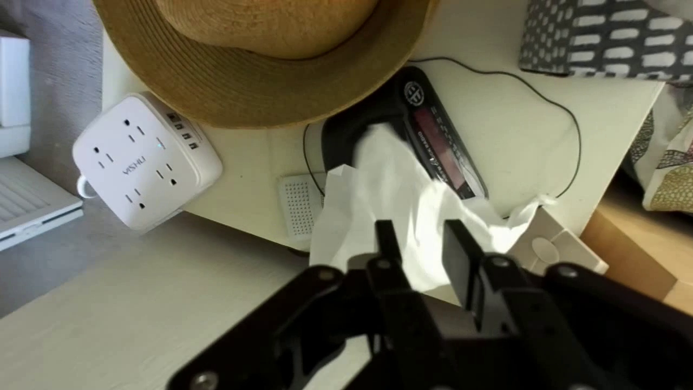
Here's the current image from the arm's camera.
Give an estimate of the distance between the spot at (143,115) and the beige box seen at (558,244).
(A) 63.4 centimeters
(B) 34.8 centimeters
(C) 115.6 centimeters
B

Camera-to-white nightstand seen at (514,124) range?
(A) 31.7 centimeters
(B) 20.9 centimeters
A

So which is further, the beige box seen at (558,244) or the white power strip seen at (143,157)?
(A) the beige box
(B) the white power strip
B

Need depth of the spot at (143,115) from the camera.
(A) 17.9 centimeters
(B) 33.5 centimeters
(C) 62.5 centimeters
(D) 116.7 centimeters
B

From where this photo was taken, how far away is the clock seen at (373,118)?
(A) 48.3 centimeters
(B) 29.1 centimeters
B

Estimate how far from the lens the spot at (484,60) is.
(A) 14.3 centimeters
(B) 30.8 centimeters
B

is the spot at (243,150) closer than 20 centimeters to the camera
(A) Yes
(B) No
B

